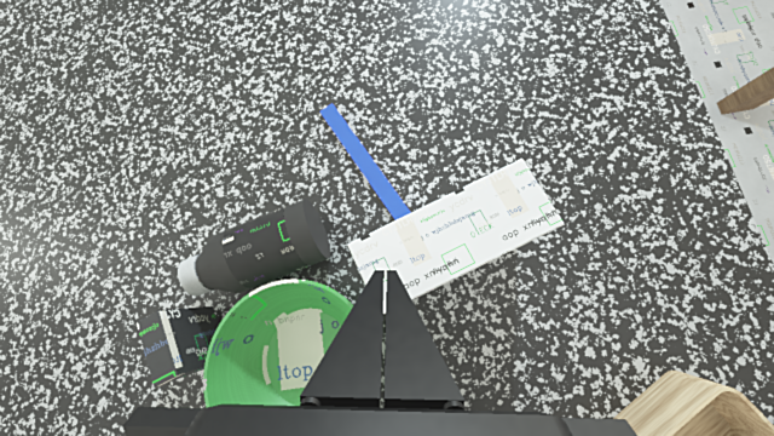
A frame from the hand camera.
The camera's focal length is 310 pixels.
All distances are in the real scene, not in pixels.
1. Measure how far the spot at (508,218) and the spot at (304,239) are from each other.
13 cm
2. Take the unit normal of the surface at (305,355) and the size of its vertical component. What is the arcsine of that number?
90°
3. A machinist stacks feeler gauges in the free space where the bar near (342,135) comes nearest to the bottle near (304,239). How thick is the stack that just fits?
5 cm
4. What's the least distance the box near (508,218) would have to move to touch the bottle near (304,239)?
3 cm
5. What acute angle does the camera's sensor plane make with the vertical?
76°
